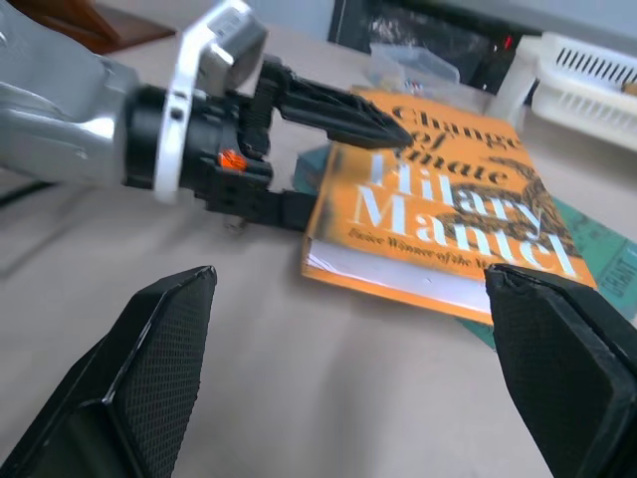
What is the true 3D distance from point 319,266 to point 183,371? 0.131 m
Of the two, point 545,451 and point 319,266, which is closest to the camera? point 545,451
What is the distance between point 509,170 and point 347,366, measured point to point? 0.203 m
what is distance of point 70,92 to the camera 0.168 m
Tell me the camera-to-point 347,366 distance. 0.203 m
